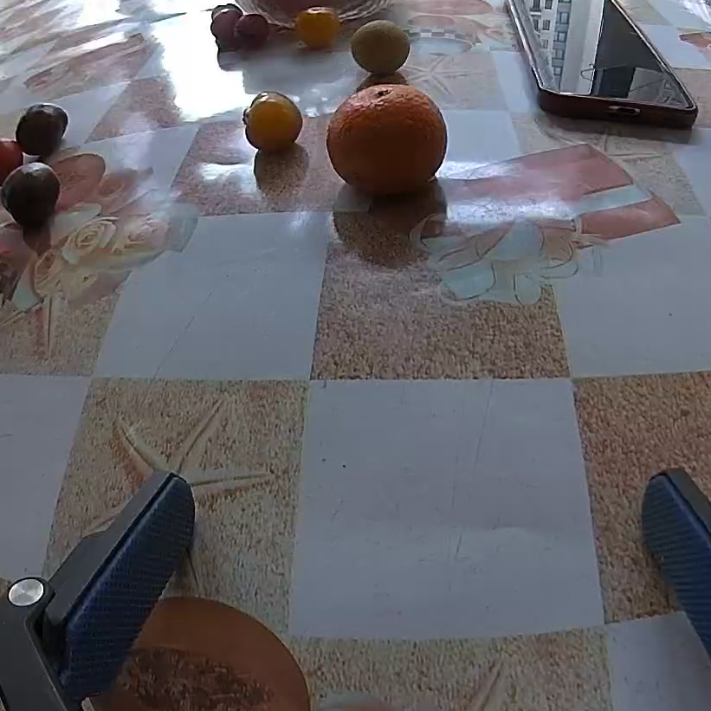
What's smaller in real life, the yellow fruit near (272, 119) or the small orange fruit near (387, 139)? yellow fruit
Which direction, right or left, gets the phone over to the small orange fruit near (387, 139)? left
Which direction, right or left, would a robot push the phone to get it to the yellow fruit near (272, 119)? left
